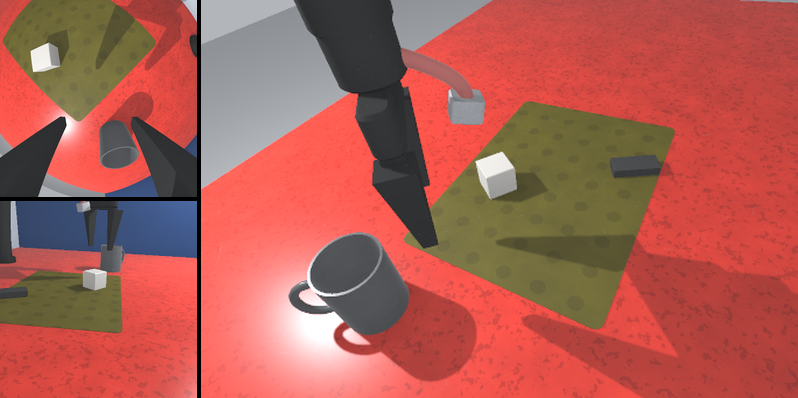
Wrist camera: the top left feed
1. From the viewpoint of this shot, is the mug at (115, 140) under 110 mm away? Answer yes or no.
no
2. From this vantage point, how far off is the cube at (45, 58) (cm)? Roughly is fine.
14
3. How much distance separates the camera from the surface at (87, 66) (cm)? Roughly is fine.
19
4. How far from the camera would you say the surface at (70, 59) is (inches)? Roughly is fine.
7
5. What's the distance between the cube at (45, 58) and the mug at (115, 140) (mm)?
203
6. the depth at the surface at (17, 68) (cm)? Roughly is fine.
18
